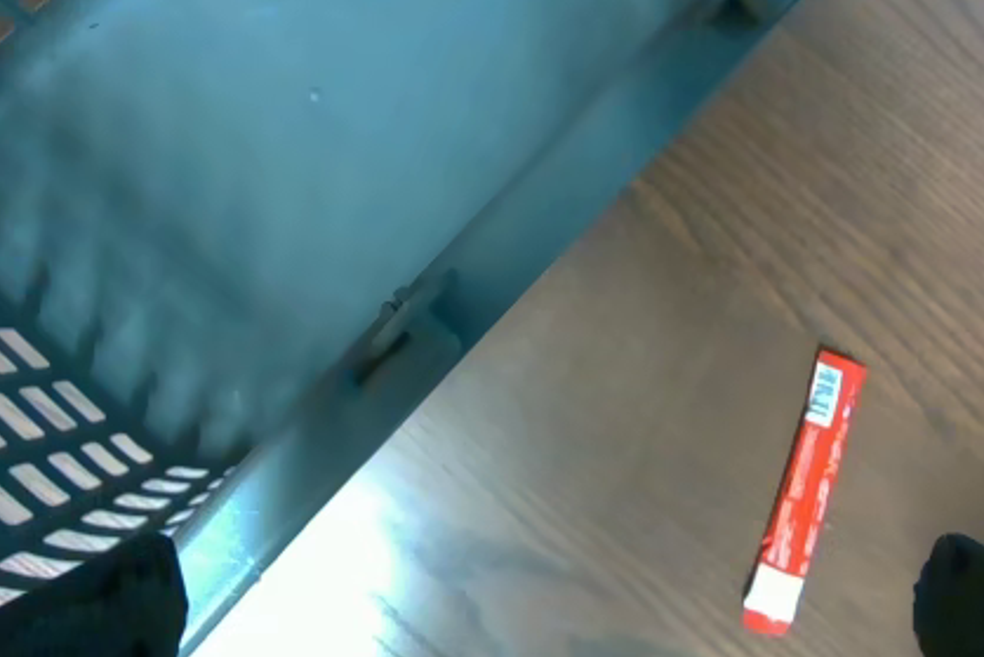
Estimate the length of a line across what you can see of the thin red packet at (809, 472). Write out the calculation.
Real span ≈ 15.9 cm
Edge pixels: (762, 631), (844, 358)
Apparent span = √((844 − 762)² + (631 − 358)²) = 285 px
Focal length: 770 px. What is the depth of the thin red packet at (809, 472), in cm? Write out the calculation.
Distance from the camera = focal length × real span / apparent span = 770 × 15.9 / 285 = 43.0 cm
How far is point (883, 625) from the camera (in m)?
0.429
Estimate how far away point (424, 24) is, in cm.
42.4
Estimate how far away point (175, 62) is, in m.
0.410
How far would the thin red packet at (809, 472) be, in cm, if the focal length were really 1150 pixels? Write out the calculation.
Distance from the camera = focal length × real span / apparent span = 1150 × 15.9 / 285 = 64.2 cm
